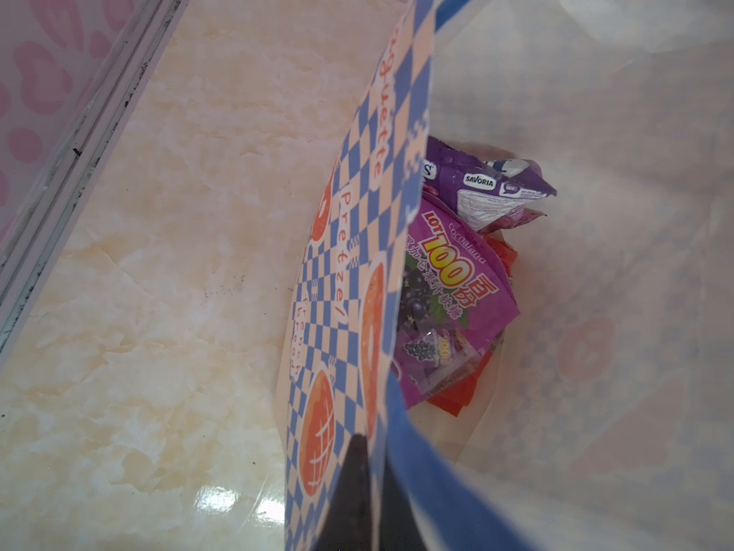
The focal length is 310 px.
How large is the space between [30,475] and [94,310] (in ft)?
0.446

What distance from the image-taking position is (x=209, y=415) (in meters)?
0.299

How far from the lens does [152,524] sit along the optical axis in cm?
27.4

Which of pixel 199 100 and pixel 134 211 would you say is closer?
pixel 134 211

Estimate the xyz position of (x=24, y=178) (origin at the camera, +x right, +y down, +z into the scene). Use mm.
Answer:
(-378, -100, 341)

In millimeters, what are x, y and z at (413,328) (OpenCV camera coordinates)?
(36, 39, 242)

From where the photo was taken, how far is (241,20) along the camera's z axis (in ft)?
1.306

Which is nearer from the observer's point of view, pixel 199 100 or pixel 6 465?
pixel 6 465

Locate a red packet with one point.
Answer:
(457, 390)

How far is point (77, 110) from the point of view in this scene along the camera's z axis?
377 mm

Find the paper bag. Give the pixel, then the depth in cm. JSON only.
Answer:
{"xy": [356, 267], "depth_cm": 11.4}

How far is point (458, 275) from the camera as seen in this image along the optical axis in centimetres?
24.2

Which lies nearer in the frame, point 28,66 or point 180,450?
point 180,450

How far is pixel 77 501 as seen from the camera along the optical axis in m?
0.268

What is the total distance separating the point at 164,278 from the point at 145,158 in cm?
13.0

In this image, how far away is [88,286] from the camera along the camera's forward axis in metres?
0.305

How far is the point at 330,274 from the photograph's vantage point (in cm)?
14.6

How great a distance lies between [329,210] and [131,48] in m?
0.432

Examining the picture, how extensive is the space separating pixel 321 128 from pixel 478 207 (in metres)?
0.231
